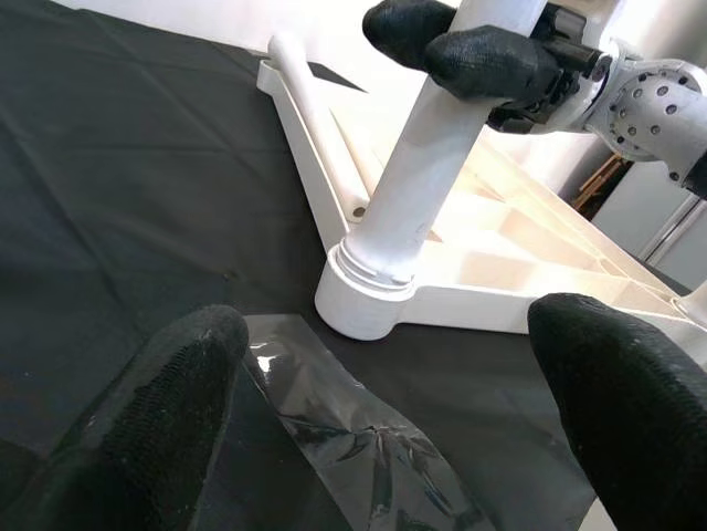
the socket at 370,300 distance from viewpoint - 22.6 centimeters
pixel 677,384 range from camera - 6.3 centimeters
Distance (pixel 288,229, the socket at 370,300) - 11.1 centimeters
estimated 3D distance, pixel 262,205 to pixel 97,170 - 10.7 centimeters
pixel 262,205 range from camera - 32.8 centimeters
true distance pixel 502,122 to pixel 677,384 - 18.4 centimeters
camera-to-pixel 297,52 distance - 48.6 centimeters
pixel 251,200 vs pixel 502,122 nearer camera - pixel 502,122
